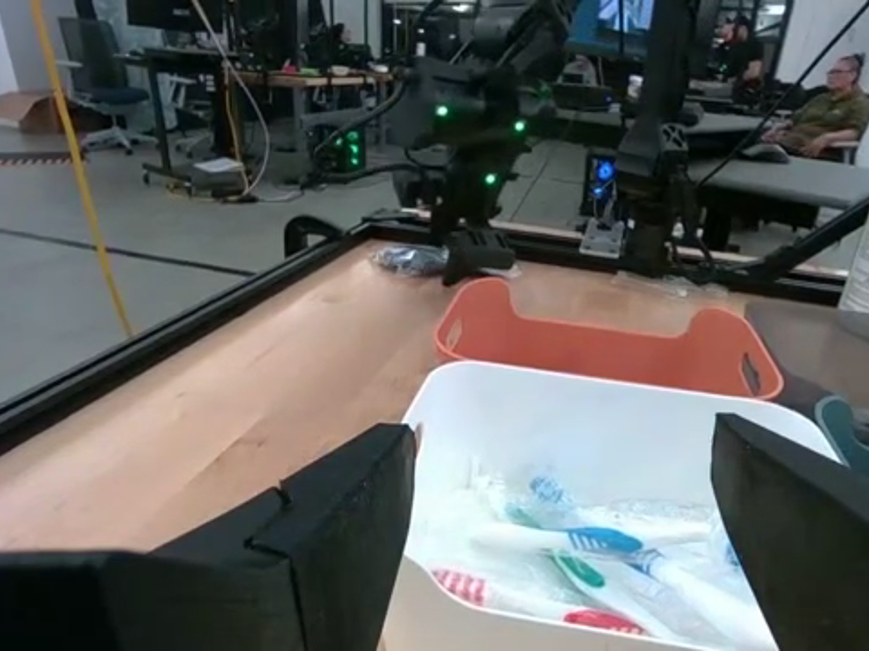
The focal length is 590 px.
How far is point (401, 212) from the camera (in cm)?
82.5
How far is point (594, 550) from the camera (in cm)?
29.1
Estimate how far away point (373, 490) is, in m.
0.081
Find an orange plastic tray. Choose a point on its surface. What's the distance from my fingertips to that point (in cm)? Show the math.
Where the fingertips would meet: pixel (562, 434), depth ≈ 11.0 cm
Orange plastic tray: pixel (714, 360), depth ≈ 42.9 cm
Forward = object depth - fingertip depth = 42.9 - 11.0 = 31.9 cm
Right of the fingertips ≈ 14.1 cm
Down from the fingertips ≈ 0.2 cm
Distance = sqrt(forward^2 + right^2 + down^2) = sqrt(31.9^2 + 14.1^2 + 0.2^2) = 34.9 cm
